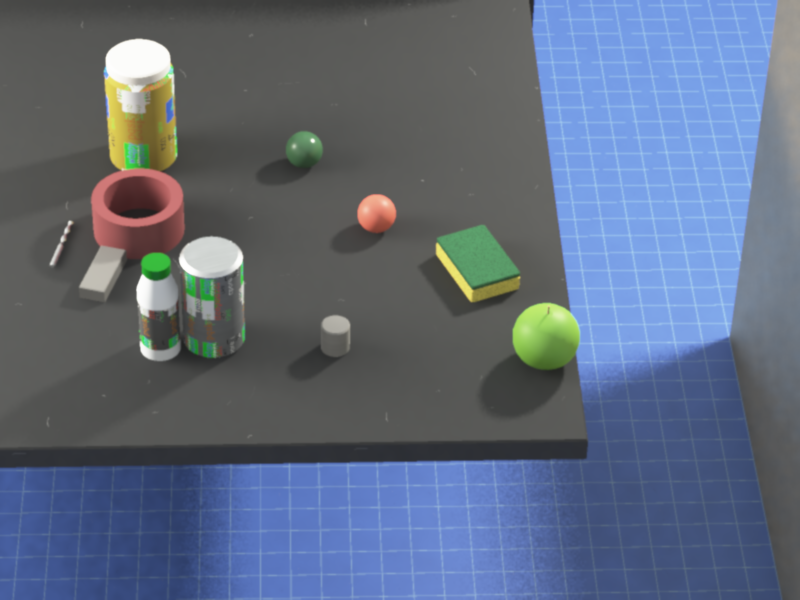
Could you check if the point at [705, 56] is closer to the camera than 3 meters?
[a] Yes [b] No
[b] No
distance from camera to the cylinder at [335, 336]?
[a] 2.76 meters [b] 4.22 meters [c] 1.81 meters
[a] 2.76 meters
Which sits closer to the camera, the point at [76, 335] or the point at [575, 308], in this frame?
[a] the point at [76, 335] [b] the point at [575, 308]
[a] the point at [76, 335]
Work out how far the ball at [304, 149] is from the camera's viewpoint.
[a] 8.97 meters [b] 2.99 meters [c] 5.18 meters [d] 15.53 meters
[b] 2.99 meters
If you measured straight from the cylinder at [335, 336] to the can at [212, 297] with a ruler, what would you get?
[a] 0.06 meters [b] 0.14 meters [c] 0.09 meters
[b] 0.14 meters
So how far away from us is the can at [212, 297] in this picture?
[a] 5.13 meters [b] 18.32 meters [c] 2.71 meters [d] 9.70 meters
[c] 2.71 meters
